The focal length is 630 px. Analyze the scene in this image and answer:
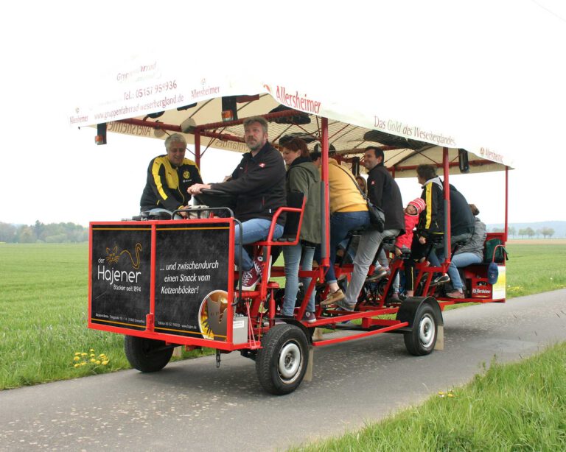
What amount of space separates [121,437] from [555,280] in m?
19.7

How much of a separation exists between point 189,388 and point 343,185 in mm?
2805

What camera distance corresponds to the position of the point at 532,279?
2172 cm

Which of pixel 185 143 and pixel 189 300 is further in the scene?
pixel 185 143

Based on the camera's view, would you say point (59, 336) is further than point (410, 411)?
Yes

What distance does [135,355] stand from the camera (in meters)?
6.56

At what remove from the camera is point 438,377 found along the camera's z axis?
21.9ft

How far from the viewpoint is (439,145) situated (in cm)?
814

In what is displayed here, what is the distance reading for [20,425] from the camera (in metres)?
4.79

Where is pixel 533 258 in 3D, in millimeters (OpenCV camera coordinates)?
(20540, 2624, 51469)

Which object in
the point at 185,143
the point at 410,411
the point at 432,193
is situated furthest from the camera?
the point at 432,193

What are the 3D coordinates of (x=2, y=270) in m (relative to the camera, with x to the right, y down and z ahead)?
(-16.40, 2.61, 36.78)

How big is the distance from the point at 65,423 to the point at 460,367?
14.5 feet

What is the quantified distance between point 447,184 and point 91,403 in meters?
5.59

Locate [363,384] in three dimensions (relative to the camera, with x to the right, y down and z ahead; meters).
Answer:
(0.81, 1.60, 6.34)

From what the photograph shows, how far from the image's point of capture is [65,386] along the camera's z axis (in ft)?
20.0

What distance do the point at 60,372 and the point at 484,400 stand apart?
13.8ft

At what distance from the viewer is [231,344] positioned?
5312 millimetres

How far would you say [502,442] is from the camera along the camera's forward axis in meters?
3.88

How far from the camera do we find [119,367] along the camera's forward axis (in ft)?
22.7

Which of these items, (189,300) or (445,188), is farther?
(445,188)

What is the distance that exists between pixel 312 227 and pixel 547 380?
2558 mm

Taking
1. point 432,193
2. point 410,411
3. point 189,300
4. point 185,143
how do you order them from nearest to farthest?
point 410,411 → point 189,300 → point 185,143 → point 432,193
